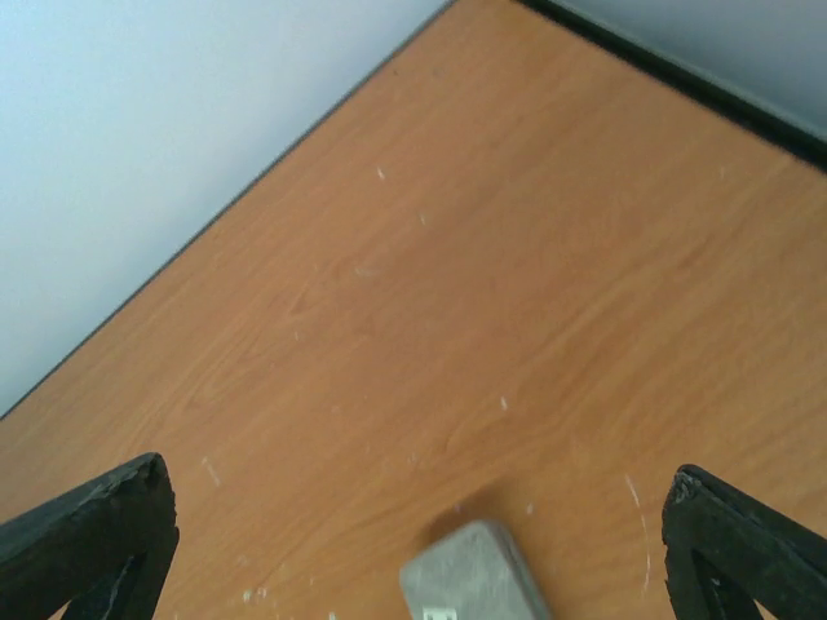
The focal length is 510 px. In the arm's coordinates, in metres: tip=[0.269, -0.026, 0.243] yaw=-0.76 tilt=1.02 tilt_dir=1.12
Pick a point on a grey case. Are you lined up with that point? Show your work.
Grey case: pixel (472, 575)
Spot straight below the gripper: (608, 530)
Offset right in the picture ~ -0.069 m
Offset up in the picture ~ -0.023 m
Picture right, in the arm's axes = (cos(yaw), sin(yaw)) = (cos(-0.76), sin(-0.76)) = (0.725, -0.689)
Picture up, in the arm's axes = (-sin(yaw), cos(yaw)) = (0.689, 0.725)
Move = offset right * picture right + offset up * picture up = -0.069 * (0.725, -0.689) + (-0.023) * (0.689, 0.725) = (-0.066, 0.031) m
Target = tip + move = (0.269, -0.026) + (-0.066, 0.031) = (0.203, 0.005) m
Length of the move = sqrt((-0.066)**2 + 0.031**2) = 0.073 m
Lined up (within 0.02 m)? 0.073 >= 0.02, so no
